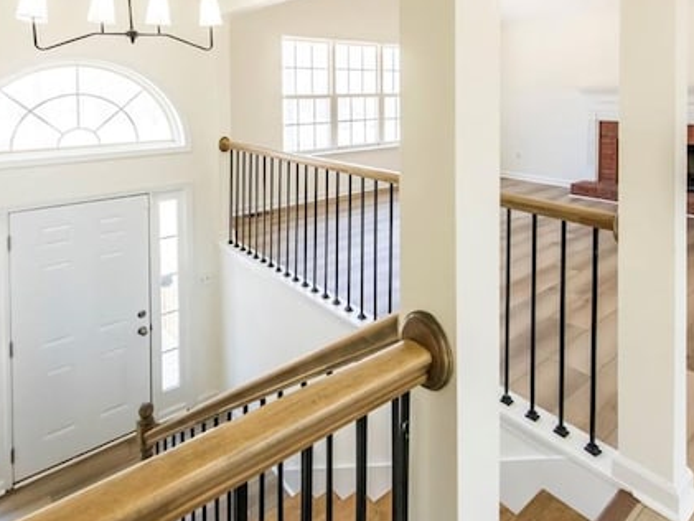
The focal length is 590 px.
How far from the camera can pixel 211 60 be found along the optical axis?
5194mm

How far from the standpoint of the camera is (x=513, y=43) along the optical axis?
28.5ft

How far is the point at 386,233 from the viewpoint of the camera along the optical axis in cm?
574

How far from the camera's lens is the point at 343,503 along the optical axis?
3.22 meters

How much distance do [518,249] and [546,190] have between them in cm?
349

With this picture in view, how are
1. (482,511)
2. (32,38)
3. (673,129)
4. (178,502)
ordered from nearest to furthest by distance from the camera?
(178,502)
(482,511)
(673,129)
(32,38)

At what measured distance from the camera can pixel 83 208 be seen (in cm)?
469

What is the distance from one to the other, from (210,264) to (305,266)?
145 centimetres

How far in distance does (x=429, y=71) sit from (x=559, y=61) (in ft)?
26.2

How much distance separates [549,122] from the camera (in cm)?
846

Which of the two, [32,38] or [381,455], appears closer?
[381,455]

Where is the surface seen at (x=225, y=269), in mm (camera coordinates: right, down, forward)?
(-1154, 85, 5439)

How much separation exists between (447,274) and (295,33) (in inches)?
245

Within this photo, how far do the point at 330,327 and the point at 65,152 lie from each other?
260 centimetres

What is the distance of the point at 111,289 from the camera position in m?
4.99

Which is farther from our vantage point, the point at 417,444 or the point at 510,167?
the point at 510,167

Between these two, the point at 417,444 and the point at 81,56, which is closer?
the point at 417,444

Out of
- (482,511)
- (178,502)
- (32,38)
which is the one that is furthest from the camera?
(32,38)

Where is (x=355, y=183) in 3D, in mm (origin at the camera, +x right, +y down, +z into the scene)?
(94, -998, 7639)

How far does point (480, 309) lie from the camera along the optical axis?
3.68ft

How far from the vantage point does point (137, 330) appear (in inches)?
205

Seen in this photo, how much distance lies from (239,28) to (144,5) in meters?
1.61

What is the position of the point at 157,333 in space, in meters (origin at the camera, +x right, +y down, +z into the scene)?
(-1.77, 0.68, 5.34)
